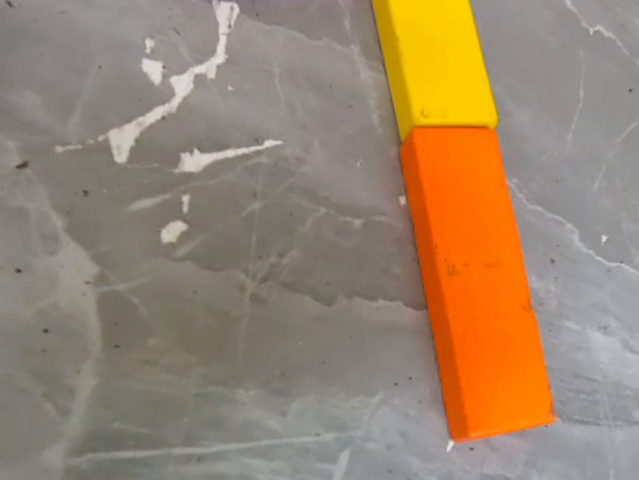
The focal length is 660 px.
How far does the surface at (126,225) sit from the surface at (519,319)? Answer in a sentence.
The Euclidean distance from the surface at (519,319) to the surface at (126,225) measures 11.1 cm.
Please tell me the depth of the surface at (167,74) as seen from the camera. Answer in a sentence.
The surface at (167,74) has a depth from the camera of 20.7 cm.
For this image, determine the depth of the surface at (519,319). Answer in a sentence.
The camera is separated from the surface at (519,319) by 18.8 cm.
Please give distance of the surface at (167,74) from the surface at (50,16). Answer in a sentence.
As the crow flies, the surface at (167,74) to the surface at (50,16) is 3.2 cm.
